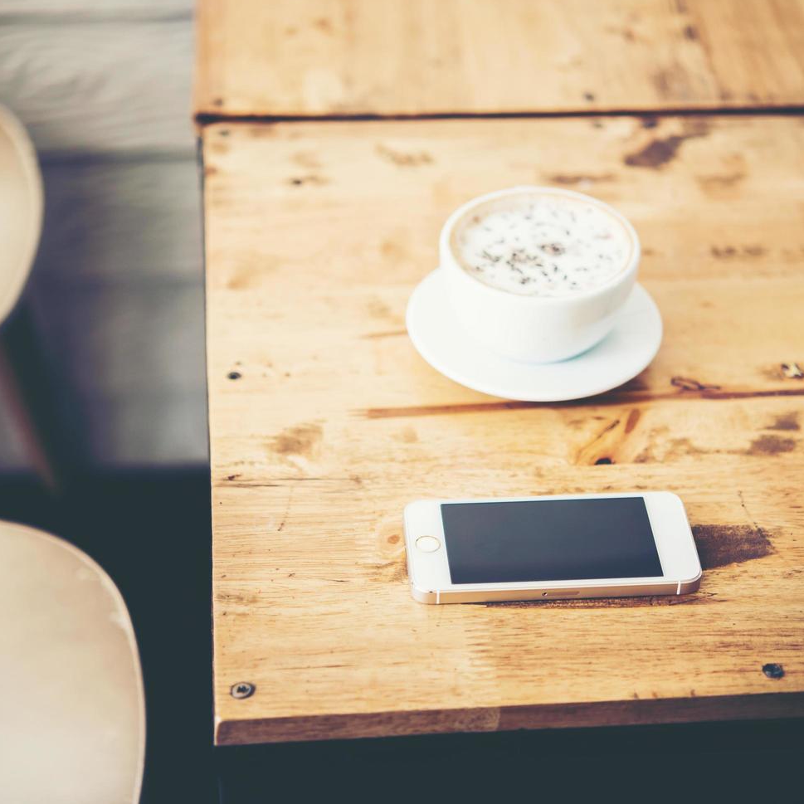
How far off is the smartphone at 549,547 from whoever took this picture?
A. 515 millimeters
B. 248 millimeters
A
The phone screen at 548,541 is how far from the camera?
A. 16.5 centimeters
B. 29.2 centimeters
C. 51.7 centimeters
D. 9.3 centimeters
C
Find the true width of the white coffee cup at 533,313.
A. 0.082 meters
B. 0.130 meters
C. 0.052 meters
A
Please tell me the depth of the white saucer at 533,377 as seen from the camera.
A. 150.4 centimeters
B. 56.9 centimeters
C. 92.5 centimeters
B
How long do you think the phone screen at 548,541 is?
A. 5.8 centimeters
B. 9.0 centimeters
B
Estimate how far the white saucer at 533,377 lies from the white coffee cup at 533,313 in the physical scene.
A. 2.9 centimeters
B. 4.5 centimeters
B
